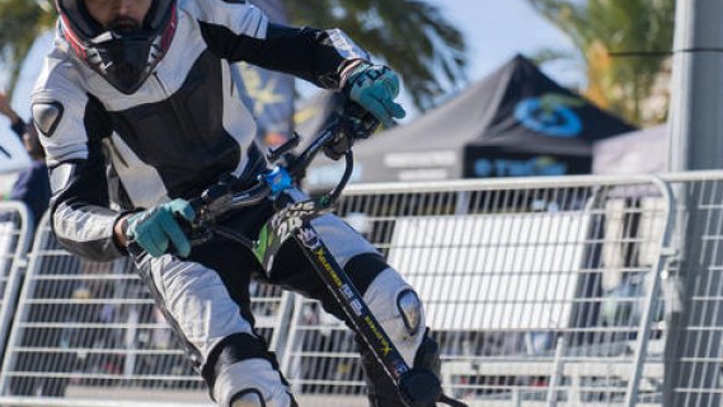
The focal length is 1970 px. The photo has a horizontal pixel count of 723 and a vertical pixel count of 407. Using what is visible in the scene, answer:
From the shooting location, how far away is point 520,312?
833 centimetres

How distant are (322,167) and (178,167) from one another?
1337 centimetres

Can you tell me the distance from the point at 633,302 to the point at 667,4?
29.5 metres

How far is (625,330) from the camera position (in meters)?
7.96

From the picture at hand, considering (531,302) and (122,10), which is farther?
(531,302)

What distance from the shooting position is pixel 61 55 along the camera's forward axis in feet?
17.8

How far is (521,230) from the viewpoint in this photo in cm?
836

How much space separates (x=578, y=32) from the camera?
3897 centimetres

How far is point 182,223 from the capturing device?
480 cm

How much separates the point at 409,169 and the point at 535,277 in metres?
10.7

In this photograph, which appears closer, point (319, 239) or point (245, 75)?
point (319, 239)

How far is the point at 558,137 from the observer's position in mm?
18937

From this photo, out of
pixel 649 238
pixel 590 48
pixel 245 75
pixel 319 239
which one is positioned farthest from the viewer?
pixel 590 48

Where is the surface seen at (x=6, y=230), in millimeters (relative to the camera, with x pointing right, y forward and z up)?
(-1783, 9943, -136)

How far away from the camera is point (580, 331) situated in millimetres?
8109

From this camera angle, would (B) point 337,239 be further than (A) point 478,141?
No

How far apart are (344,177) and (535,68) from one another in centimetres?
1497

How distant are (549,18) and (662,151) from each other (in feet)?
77.8

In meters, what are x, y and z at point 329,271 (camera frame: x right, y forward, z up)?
(-0.08, 5.05, -0.17)

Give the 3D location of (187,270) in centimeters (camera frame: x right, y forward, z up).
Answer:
(-47, 538, -18)

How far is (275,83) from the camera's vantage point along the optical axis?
17.0 m

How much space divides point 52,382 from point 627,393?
124 inches

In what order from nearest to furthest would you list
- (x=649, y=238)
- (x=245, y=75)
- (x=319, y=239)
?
(x=319, y=239) < (x=649, y=238) < (x=245, y=75)
